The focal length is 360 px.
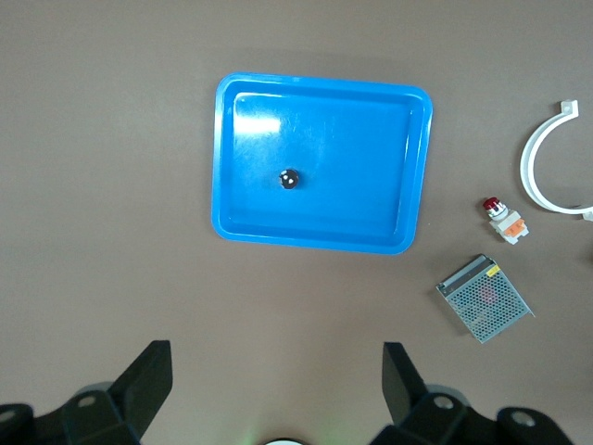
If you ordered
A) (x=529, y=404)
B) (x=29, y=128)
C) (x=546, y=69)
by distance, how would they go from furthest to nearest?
1. (x=529, y=404)
2. (x=29, y=128)
3. (x=546, y=69)

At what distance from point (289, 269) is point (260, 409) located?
0.29 metres

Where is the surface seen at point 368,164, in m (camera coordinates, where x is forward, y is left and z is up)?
(0.591, -0.113, 0.102)

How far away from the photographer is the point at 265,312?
2.137 ft

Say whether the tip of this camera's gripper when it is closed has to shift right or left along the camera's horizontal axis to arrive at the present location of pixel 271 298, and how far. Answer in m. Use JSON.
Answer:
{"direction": "left", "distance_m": 0.039}

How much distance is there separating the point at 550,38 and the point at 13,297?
101.3 centimetres

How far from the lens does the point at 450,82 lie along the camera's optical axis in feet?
1.85

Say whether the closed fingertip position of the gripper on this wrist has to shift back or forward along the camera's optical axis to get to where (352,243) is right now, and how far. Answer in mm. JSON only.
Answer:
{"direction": "forward", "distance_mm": 429}

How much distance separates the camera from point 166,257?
2.086 ft

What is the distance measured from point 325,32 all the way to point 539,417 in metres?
0.58

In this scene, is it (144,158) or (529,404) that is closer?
(144,158)

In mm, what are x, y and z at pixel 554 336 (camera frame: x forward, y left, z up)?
(643, -461, -198)

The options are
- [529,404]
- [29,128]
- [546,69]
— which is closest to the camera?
[546,69]

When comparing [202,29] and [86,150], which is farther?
[86,150]

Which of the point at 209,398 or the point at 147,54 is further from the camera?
the point at 209,398

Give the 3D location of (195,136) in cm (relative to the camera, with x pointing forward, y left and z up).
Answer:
(59.3, 17.3, 14.8)

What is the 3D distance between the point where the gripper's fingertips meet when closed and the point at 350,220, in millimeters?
463

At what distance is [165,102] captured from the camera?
58.3 cm

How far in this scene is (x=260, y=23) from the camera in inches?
21.83

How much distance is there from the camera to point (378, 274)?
63.0 centimetres

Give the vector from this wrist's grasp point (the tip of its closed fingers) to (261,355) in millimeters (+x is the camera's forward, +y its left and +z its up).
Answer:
(504, 60, -178)

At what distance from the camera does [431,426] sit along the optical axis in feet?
0.30

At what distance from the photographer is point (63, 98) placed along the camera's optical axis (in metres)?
0.59

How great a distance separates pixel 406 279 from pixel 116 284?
52.1cm

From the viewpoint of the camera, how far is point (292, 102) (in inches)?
22.65

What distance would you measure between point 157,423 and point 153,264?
32.9cm

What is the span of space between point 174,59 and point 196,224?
0.27m
